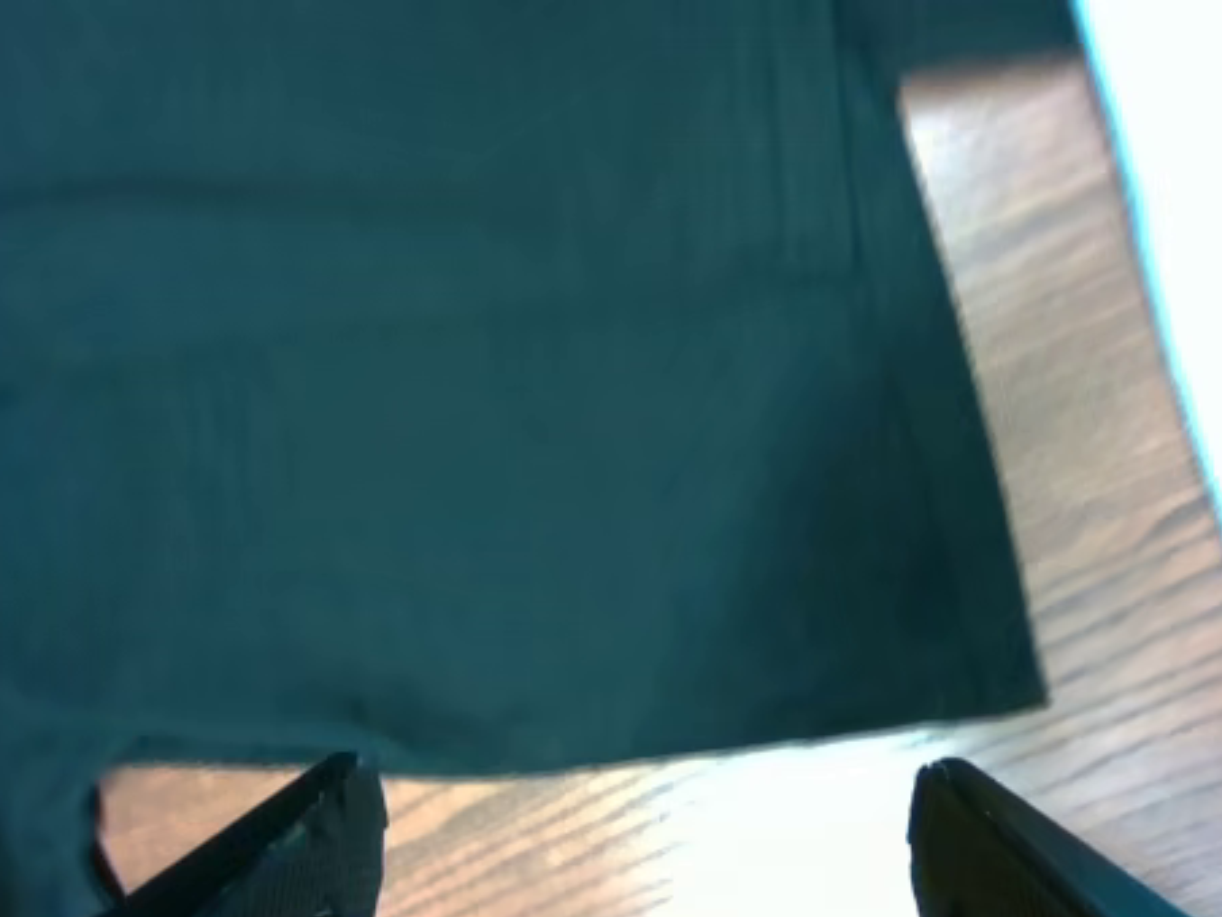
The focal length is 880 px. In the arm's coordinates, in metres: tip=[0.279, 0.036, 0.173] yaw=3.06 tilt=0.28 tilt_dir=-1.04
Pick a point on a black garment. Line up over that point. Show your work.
Black garment: pixel (385, 420)
Going straight down, the gripper lands at: (742, 482)
Error right in the picture ≈ -0.120 m
Error up in the picture ≈ 0.015 m
Picture right, in the arm's axes = (cos(yaw), sin(yaw)) = (cos(3.06), sin(3.06)) = (-0.997, 0.082)
Picture up, in the arm's axes = (-sin(yaw), cos(yaw)) = (-0.082, -0.997)
Move = error right × picture right + error up × picture up = -0.120 × (-0.997, 0.082) + 0.015 × (-0.082, -0.997) = (0.118, -0.025) m
Target = tip + move = (0.279, 0.036) + (0.118, -0.025) = (0.397, 0.011) m
Length of the move = √(0.118² + (-0.025)²) = 0.121 m
Lined up already (within 0.02 m)? 0.121 ≥ 0.02, so no
